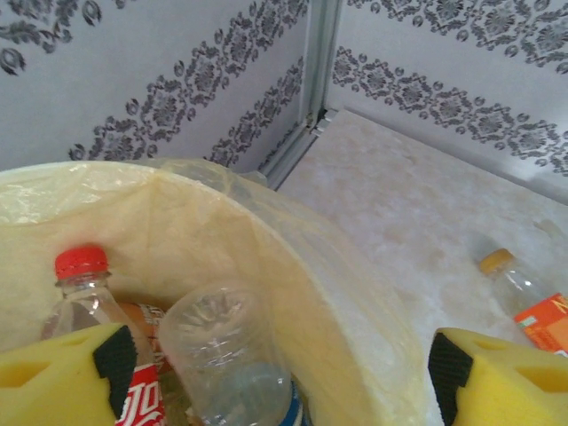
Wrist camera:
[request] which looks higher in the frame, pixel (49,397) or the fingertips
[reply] The fingertips
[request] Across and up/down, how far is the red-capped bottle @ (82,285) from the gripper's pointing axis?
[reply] Left: 12.1 cm and down: 5.9 cm
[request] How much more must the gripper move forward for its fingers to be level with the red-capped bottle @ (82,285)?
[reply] About 10.1 cm
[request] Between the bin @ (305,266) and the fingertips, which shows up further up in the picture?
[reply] The bin @ (305,266)
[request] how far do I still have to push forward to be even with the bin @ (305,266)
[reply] About 5.1 cm
